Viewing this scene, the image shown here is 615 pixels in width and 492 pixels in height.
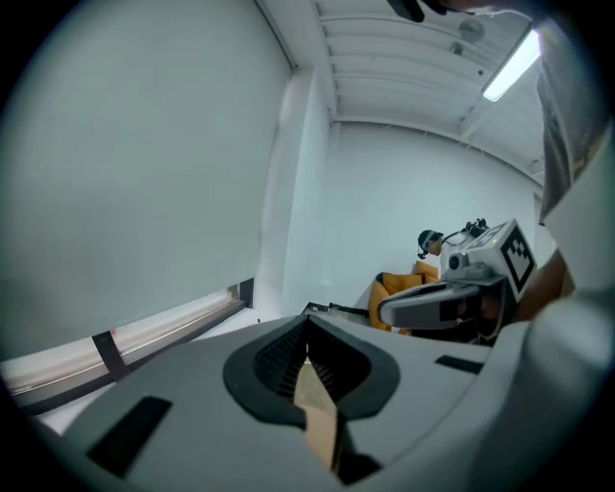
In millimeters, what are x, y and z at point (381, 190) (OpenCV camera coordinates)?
(949, -721, 1693)

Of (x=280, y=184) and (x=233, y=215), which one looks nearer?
(x=233, y=215)

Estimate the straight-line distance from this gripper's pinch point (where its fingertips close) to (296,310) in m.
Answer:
1.404

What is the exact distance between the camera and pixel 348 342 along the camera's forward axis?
63mm

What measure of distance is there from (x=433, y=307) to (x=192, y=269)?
71.6 cm

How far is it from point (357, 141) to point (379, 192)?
79.4 cm

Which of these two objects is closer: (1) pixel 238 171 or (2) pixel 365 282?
(1) pixel 238 171

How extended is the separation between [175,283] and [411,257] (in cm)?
223.0

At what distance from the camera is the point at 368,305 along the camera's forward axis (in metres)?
1.776

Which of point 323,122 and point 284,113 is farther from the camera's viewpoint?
point 323,122

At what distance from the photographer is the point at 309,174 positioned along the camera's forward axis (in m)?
1.173

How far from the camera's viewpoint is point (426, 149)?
58.20 inches

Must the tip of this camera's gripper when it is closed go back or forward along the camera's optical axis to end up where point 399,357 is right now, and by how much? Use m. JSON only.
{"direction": "back", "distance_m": 0.064}

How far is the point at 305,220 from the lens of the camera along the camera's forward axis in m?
1.235

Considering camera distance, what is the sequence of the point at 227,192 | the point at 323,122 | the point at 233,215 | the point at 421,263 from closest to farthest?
the point at 227,192, the point at 233,215, the point at 323,122, the point at 421,263

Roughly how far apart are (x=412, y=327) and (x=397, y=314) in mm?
19

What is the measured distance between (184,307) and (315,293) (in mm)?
1531

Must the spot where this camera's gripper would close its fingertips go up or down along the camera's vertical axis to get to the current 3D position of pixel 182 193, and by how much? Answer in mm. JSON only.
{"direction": "up", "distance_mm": 247}

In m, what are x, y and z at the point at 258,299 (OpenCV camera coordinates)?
(-0.365, 0.399, 1.026)

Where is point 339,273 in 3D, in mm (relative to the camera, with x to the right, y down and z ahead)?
(426, 358, 1877)

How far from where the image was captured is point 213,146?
0.490 metres

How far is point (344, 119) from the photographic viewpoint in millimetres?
1610

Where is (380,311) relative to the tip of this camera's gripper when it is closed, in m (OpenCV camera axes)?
(0.068, 0.015, 0.025)

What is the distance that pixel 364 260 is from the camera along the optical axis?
179.9 cm

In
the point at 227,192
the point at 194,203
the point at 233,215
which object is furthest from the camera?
the point at 233,215

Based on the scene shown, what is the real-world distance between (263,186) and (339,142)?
1.536 meters

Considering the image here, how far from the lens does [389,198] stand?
1675 mm
